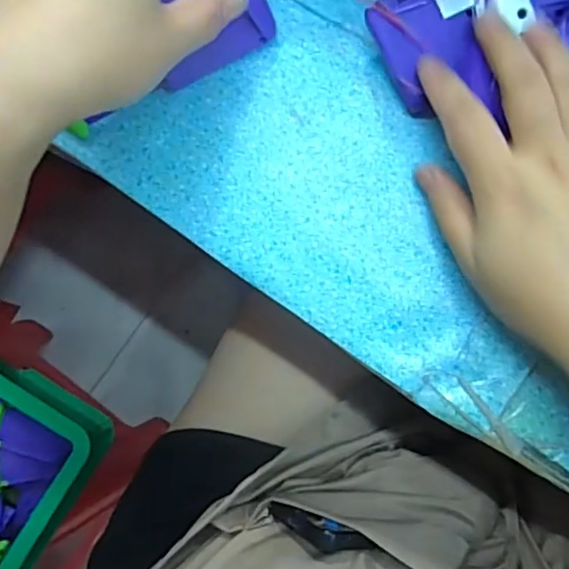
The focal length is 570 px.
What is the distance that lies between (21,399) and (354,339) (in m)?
0.372

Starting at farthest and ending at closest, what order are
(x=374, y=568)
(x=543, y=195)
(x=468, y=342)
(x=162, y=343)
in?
(x=162, y=343)
(x=374, y=568)
(x=468, y=342)
(x=543, y=195)

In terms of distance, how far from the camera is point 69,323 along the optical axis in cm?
103.1

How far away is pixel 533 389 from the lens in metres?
0.274

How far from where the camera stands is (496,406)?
275mm

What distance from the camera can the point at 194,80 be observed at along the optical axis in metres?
0.296

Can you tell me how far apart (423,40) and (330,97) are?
5.5cm

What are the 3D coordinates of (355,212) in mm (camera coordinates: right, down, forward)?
(37, -38, 286)

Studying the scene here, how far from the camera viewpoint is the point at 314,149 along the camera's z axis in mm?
289

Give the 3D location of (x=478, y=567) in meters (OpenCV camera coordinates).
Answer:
(0.118, 0.167, 0.356)

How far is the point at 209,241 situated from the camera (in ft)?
0.959

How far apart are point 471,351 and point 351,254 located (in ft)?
0.247

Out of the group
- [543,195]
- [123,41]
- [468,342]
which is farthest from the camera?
[468,342]

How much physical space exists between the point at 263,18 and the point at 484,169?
0.135m

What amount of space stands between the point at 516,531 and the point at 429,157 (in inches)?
11.34

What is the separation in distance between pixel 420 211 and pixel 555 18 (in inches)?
4.77

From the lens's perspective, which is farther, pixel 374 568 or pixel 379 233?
pixel 374 568

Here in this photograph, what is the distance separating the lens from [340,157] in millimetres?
287

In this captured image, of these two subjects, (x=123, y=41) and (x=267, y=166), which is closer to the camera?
(x=123, y=41)

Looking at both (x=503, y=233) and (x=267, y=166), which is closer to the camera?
(x=503, y=233)

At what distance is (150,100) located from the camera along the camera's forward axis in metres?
0.300

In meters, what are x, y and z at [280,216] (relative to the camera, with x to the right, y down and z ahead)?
(-0.001, -0.036, 0.290)

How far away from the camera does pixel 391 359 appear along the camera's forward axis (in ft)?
0.925
